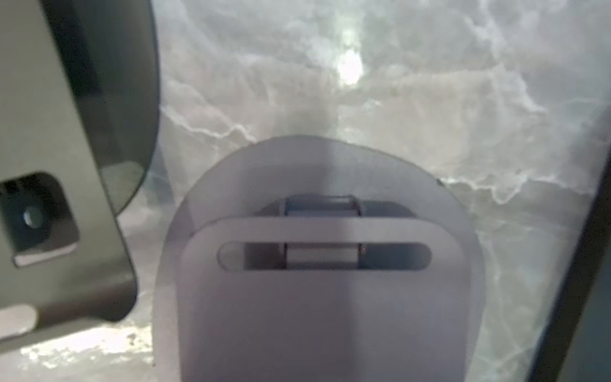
> How far is the spot at pixel column 195, row 222 from where the picture was taken? Report lengths in millimetres.
About 92mm from the camera.
> Give me the range from the camera to the spot at pixel column 197, row 191. Report lengths in millimetres.
It's about 92mm away.
> Please report the distance between the lens and the spot at pixel column 118, row 193. Report lengths in millimetres.
I'd say 93mm.
> What's the distance to the spot at pixel column 434, row 12 from the camera position? Report lengths in millimetres.
It's about 91mm away.
> Quick one: depth of the spot at pixel column 316, row 63? Report lengths in millimetres.
Estimated at 92mm.
> Based on this photo, what's the distance between the spot at pixel column 316, row 63 and the spot at pixel column 347, row 149? Report lengths in millimetres.
Straight line: 21mm.
> Estimate the distance from the camera to the spot at pixel column 347, row 149. Report lengths in millimetres.
91mm.
